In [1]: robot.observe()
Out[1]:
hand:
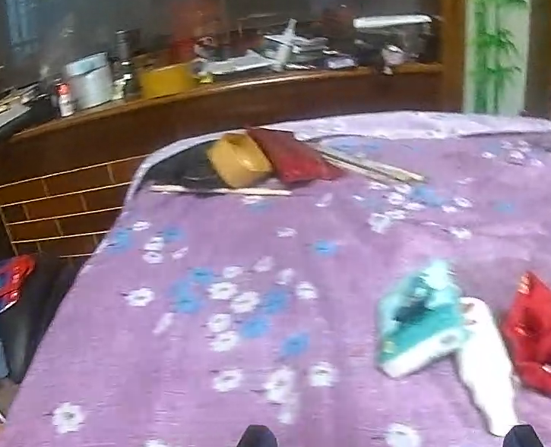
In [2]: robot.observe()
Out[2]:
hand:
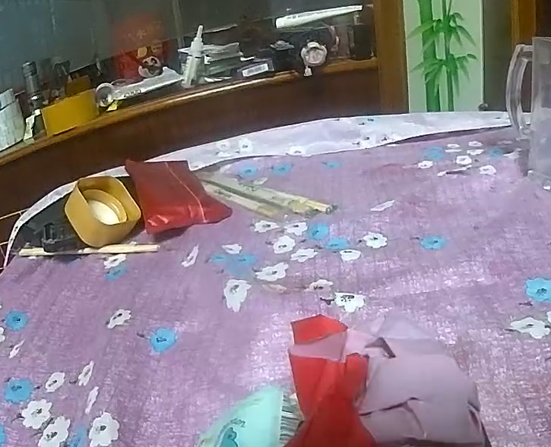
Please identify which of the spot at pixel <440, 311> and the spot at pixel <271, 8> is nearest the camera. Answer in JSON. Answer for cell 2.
{"answer": "spot at pixel <440, 311>"}
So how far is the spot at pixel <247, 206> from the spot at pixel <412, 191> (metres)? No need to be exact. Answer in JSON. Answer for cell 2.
{"answer_m": 0.16}
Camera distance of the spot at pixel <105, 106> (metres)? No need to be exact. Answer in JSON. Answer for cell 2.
{"answer_m": 0.82}
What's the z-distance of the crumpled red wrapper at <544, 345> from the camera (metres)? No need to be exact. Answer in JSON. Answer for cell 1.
{"answer_m": 0.23}
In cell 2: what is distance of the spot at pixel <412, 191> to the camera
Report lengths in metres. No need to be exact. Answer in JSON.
{"answer_m": 0.43}
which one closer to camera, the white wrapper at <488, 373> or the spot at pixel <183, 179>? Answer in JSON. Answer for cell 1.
{"answer": "white wrapper at <488, 373>"}
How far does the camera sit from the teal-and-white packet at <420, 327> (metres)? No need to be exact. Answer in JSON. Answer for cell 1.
{"answer_m": 0.26}
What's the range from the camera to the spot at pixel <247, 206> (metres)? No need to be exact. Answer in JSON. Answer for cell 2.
{"answer_m": 0.46}
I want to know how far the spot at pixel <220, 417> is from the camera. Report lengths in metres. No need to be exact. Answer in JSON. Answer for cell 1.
{"answer_m": 0.26}
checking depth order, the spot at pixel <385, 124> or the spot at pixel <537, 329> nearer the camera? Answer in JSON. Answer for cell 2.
{"answer": "spot at pixel <537, 329>"}
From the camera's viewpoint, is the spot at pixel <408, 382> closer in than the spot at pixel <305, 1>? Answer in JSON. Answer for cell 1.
{"answer": true}
